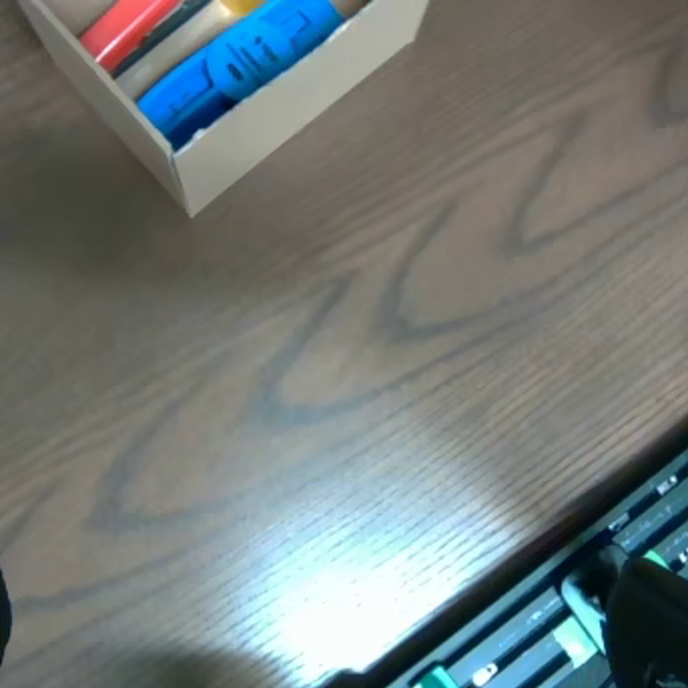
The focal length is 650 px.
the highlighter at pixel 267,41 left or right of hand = Left.
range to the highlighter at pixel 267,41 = 15 in.
